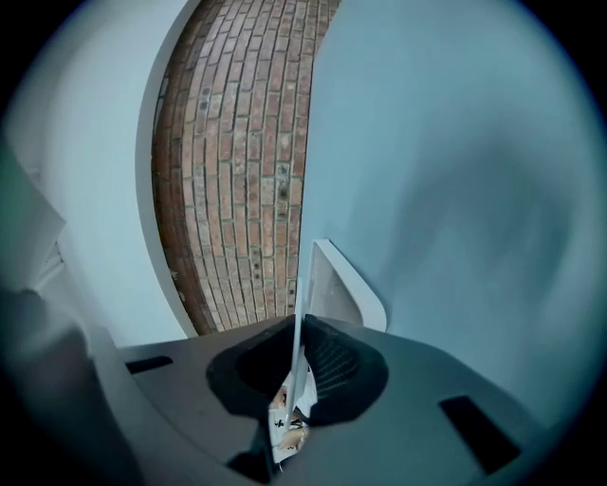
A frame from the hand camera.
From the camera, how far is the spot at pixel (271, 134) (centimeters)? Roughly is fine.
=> 47
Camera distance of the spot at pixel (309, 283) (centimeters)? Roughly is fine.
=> 36
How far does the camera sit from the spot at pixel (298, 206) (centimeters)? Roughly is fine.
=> 60
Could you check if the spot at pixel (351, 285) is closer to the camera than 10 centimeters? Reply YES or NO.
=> NO
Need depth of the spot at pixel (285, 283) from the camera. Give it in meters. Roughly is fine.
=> 0.75
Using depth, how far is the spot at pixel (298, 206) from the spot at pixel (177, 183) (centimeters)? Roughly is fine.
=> 55
